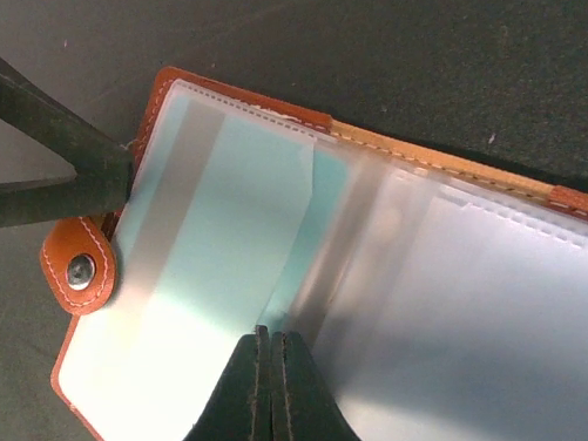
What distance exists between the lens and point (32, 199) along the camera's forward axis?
0.12m

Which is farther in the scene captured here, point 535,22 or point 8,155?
point 8,155

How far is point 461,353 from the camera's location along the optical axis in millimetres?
76

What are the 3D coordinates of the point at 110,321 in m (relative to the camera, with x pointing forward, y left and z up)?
(0.122, 0.049, -0.027)

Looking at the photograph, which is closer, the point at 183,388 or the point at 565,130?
the point at 565,130

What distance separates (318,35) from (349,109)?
21mm

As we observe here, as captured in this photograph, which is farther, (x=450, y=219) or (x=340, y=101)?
(x=340, y=101)

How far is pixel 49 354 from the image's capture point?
146mm

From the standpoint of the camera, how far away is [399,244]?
8.4 centimetres

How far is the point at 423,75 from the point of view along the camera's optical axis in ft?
0.30

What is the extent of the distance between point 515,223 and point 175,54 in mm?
101

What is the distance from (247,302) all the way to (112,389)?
5.1 cm

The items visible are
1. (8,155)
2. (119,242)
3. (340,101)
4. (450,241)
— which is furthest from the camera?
(8,155)

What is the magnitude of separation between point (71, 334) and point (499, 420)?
11.5 cm

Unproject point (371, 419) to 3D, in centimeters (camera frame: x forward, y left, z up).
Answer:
(8.3, -1.3, -3.5)

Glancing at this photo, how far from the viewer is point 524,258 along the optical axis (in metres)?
0.07

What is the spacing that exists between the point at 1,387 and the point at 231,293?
11.7 cm

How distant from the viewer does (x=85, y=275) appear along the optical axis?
118 mm

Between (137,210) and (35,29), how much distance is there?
11.0 centimetres

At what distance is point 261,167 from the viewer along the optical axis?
0.10m

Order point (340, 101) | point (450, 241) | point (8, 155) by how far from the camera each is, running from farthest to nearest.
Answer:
point (8, 155) > point (340, 101) > point (450, 241)

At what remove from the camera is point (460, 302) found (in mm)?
77

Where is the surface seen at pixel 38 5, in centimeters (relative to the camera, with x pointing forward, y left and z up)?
(17.3, 10.4, 8.7)
